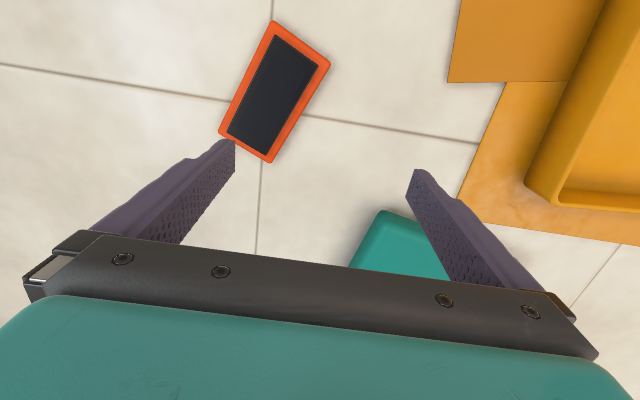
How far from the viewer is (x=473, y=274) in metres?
0.119

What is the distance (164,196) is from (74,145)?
424 mm

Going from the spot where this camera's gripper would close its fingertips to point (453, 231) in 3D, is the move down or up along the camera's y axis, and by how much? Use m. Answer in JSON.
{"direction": "down", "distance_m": 0.038}

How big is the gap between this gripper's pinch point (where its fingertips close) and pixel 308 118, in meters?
0.201

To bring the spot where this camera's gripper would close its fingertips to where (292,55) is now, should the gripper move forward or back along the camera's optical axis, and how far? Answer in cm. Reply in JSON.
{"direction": "forward", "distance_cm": 13.0}

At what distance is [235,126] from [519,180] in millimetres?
414

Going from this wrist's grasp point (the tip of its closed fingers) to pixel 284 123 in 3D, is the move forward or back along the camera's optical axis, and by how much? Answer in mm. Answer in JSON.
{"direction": "forward", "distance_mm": 168}

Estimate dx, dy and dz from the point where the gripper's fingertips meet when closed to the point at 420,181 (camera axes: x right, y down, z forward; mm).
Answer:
(64, 10, -18)

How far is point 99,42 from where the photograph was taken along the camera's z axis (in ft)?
1.148

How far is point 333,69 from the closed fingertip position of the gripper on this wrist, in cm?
20.8

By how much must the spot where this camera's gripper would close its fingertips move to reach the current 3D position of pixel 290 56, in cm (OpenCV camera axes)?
(-3.8, -14.9, 13.0)

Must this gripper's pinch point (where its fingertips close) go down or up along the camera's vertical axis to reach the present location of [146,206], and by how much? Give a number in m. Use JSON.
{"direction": "down", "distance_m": 0.025}

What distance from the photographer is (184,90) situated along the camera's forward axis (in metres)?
0.374

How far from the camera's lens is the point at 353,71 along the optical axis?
0.358 m

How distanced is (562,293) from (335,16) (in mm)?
609

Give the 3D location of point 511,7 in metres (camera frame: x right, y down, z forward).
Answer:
(0.216, -0.217, 0.318)

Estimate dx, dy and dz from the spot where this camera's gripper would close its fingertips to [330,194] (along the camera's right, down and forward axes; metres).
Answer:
(0.013, 0.014, 0.232)

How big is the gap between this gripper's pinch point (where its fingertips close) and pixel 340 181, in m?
0.223

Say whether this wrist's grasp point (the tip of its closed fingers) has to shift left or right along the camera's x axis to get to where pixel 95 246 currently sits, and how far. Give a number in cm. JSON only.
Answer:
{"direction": "left", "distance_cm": 6.0}

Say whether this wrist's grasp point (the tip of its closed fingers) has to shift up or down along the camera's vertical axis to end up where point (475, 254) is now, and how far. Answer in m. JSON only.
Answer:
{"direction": "down", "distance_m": 0.045}
